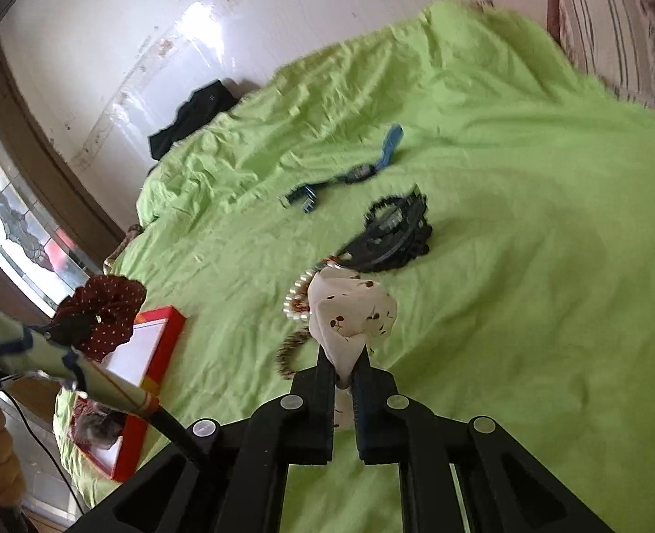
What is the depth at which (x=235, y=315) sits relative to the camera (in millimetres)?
310

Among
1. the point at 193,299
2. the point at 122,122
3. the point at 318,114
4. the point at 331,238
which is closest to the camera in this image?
the point at 331,238

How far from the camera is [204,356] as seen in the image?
291 mm

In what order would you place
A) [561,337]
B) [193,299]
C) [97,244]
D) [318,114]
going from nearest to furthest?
[561,337] < [193,299] < [318,114] < [97,244]

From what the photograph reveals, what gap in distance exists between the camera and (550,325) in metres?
0.14

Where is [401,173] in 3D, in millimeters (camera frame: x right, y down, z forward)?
(96, -121, 343)

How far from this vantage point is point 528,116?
0.24 metres

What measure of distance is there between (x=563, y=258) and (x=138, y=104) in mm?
1227

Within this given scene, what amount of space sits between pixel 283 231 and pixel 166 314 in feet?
0.68

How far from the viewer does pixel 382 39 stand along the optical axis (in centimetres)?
38.9

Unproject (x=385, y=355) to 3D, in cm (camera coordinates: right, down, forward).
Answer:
(4.2, 6.6, 19.8)

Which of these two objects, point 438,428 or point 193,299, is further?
point 193,299

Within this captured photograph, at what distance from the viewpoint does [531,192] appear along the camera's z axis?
21.3 centimetres

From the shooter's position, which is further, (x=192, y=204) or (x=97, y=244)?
(x=97, y=244)

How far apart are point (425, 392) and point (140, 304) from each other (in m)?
0.21

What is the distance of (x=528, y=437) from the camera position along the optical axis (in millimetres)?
103

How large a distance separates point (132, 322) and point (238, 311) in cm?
15.3

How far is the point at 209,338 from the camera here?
30.8 cm

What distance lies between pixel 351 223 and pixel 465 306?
7.17 inches

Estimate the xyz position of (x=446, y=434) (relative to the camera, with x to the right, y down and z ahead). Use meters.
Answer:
(0.034, 0.048, 0.065)

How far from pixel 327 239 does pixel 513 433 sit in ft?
0.89

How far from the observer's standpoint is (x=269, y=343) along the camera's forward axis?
10.27 inches

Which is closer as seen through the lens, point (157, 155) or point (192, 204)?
point (192, 204)
